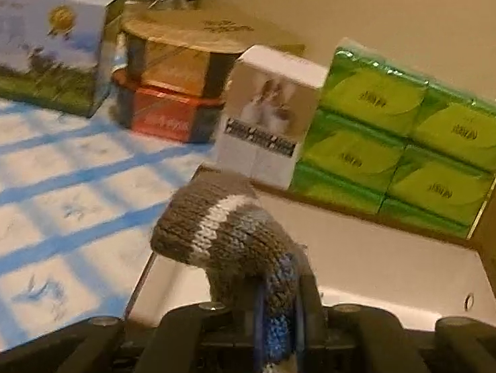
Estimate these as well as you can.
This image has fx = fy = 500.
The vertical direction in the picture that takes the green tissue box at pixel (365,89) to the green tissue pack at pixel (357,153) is down.
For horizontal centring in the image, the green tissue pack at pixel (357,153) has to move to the left.
